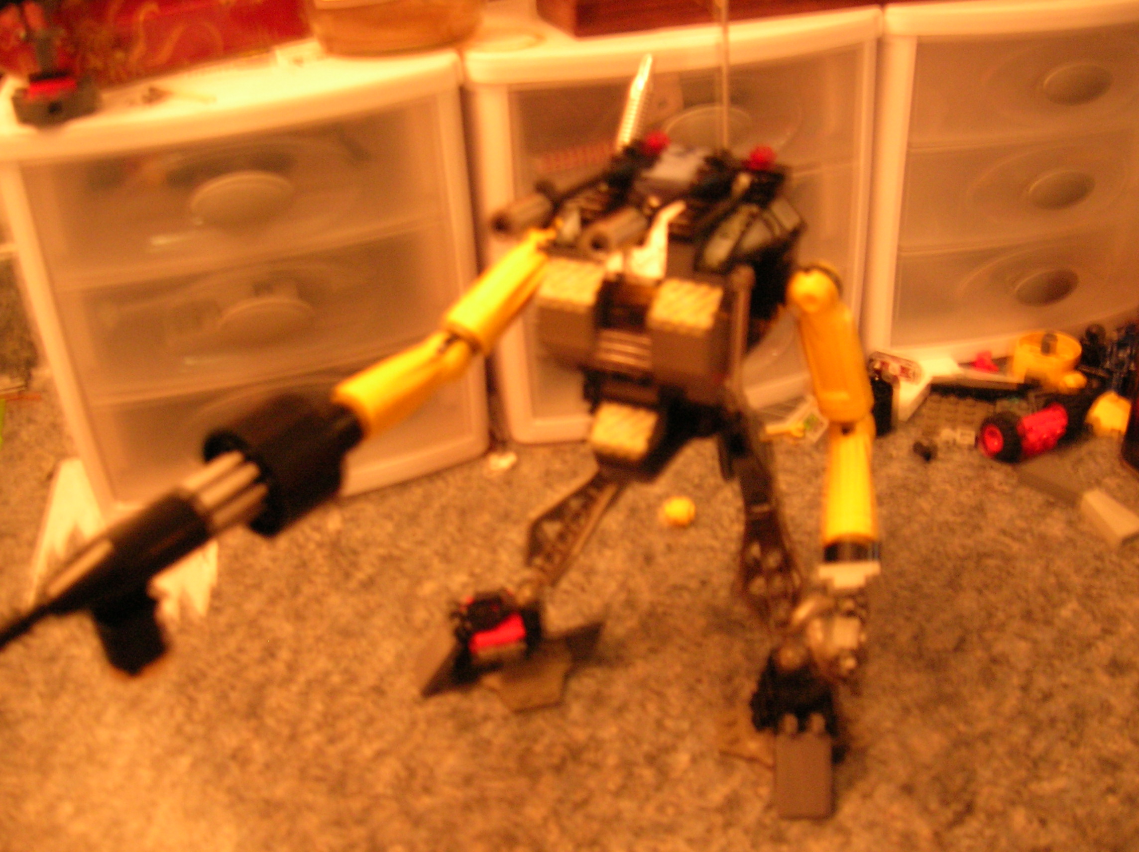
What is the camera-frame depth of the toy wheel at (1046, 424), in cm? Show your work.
Edges: (978, 430), (1100, 394)
Actual span across the line of sight ≈ 5.5 cm
Apparent span = sqrt((1100 - 978)^2 + (430 - 394)^2) = 127 px
Focal length ≈ 1120 px
Depth = focal length * actual span / apparent span = 1120 * 5.5 / 127 = 48.5 cm
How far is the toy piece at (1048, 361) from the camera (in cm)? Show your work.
Edges: (1010, 374), (1083, 374)
Actual span across the line of sight ≈ 3.5 cm
Apparent span = 1083 - 1010 = 73 px
Depth = focal length * actual span / apparent span = 1120 * 3.5 / 73 = 53.7 cm
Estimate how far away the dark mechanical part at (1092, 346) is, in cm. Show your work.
Edges: (1094, 323), (1095, 369)
Actual span across the line of sight ≈ 2.3 cm
Apparent span = sqrt((1095 - 1094)^2 + (369 - 323)^2) = 46 px
Depth = focal length * actual span / apparent span = 1120 * 2.3 / 46 = 56.0 cm
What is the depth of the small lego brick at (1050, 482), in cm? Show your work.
Edges: (1018, 464), (1082, 493)
Actual span across the line of sight ≈ 2.9 cm
Apparent span = sqrt((1082 - 1018)^2 + (493 - 464)^2) = 70 px
Depth = focal length * actual span / apparent span = 1120 * 2.9 / 70 = 46.4 cm
